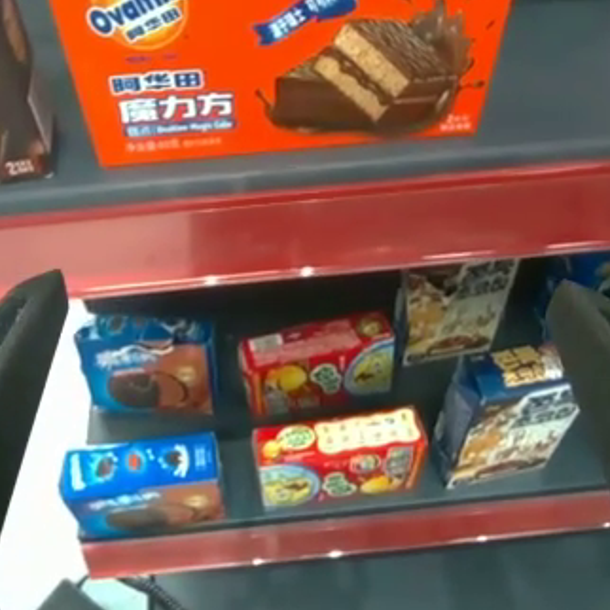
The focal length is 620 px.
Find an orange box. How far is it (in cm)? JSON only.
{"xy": [226, 71], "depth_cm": 24.6}
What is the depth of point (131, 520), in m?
0.558
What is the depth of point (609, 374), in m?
0.106
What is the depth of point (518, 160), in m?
0.272
